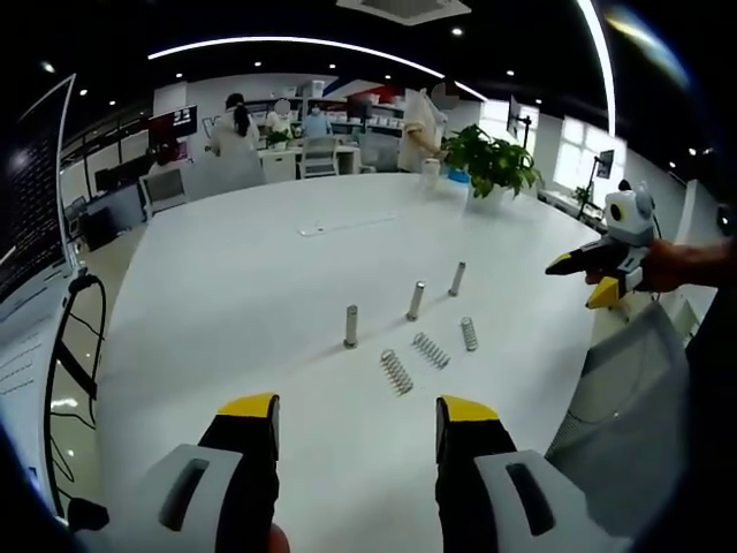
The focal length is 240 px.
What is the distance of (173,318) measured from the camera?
29.0 centimetres

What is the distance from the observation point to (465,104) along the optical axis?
4.577 metres

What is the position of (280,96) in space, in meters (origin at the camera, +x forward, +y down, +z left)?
(3.830, -4.129, 1.777)

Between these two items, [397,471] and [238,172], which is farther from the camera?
[238,172]

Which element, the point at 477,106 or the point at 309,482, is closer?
the point at 309,482

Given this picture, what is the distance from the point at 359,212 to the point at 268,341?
49.8 centimetres

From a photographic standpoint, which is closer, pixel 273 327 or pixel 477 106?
pixel 273 327

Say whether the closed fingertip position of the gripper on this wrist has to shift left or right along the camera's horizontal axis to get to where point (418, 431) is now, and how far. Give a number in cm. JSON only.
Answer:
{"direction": "right", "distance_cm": 5.1}

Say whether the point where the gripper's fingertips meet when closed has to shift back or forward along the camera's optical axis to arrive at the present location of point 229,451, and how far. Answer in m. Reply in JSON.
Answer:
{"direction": "back", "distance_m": 0.064}

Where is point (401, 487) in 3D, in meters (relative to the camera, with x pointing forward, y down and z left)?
(0.156, 0.172, -0.033)

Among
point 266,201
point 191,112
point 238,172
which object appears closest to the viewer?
point 266,201

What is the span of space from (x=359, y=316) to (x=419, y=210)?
21.19 inches

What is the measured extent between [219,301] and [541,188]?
383.0cm

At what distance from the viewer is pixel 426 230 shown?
0.606 metres

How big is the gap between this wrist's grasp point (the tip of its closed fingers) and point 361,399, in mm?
129

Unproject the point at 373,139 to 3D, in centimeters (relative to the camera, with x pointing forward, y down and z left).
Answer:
(240.1, -167.4, -12.3)

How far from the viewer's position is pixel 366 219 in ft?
2.086

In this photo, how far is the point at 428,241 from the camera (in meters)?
0.552

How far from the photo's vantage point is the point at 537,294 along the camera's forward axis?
16.04 inches

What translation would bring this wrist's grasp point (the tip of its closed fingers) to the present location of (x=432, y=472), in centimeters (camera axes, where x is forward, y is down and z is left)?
(5.1, 10.8, -5.9)

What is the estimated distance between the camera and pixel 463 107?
4.665m

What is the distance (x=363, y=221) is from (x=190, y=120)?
2915 millimetres

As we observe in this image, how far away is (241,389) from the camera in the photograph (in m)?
0.222

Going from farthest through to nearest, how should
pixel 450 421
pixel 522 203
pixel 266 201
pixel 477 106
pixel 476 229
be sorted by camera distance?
1. pixel 477 106
2. pixel 522 203
3. pixel 266 201
4. pixel 476 229
5. pixel 450 421

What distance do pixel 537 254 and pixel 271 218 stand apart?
2.526ft

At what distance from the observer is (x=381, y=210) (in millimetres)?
713

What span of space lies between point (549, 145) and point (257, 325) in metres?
6.135
